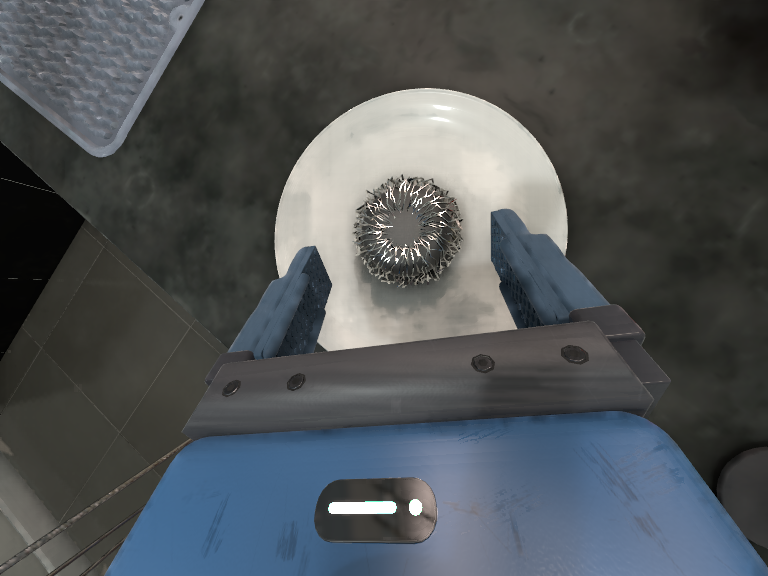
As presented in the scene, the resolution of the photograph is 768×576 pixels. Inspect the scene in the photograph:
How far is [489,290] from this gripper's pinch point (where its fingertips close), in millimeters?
76

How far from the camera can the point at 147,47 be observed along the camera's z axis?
0.259 metres

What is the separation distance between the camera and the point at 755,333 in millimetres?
169

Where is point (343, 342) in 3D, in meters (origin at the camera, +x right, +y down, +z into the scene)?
(-0.029, 0.039, 0.201)

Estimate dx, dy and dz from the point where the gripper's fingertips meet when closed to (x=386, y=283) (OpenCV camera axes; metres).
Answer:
(-0.009, 0.016, 0.054)

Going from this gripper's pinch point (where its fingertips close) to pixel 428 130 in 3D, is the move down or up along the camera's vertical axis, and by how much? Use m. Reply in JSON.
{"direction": "up", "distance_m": 0.093}

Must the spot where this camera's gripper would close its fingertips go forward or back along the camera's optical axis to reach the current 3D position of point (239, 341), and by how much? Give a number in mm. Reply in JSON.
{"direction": "back", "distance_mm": 52}

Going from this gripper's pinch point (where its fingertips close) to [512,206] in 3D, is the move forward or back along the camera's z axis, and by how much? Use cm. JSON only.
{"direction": "forward", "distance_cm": 3.6}

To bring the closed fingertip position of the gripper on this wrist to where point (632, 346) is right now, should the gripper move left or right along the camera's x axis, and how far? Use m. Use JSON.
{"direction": "right", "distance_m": 0.048}

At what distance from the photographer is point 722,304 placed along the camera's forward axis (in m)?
0.173

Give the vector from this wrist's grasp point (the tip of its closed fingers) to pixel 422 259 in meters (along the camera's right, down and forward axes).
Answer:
(0.013, 0.002, 0.017)

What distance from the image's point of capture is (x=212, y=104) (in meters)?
0.246

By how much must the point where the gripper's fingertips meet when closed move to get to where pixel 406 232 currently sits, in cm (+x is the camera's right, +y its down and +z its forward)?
(0.4, -1.5, 2.1)

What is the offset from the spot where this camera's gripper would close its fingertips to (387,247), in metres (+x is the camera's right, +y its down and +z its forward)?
(-0.008, -0.005, 0.020)

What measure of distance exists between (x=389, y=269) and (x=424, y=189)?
0.055 meters

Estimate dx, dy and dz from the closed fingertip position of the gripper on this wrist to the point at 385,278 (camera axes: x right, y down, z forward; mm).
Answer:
(-9, 13, 55)

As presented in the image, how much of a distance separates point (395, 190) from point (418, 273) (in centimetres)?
5.5

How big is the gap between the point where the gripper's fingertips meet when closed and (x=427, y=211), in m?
0.035

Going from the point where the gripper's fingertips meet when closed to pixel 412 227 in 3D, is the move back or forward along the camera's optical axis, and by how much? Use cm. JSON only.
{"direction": "forward", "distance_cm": 2.1}

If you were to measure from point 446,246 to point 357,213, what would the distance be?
0.061 metres
